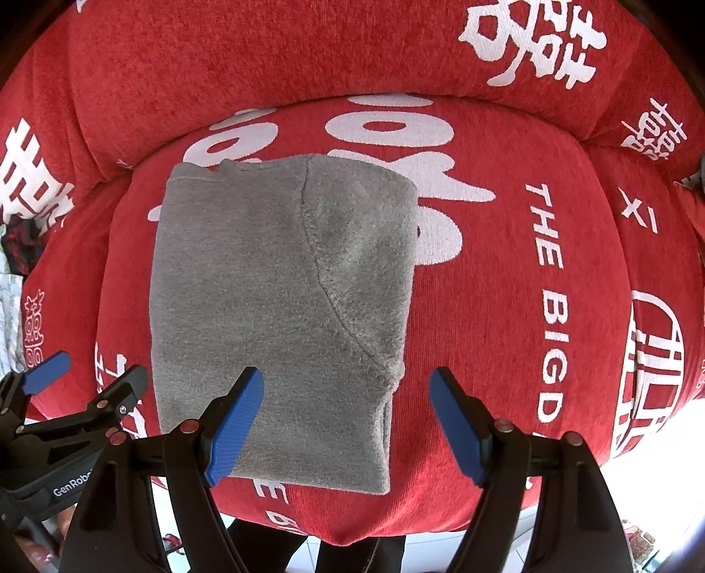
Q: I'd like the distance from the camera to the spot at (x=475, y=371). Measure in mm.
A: approx. 204 mm
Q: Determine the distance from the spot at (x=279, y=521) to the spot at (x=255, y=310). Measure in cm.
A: approx. 25.1 cm
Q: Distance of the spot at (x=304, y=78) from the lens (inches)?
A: approx. 8.5 in
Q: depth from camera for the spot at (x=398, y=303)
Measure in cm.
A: approx. 17.9 cm
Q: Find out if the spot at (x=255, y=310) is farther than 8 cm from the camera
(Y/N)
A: Y
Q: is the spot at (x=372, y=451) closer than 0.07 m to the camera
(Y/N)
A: N
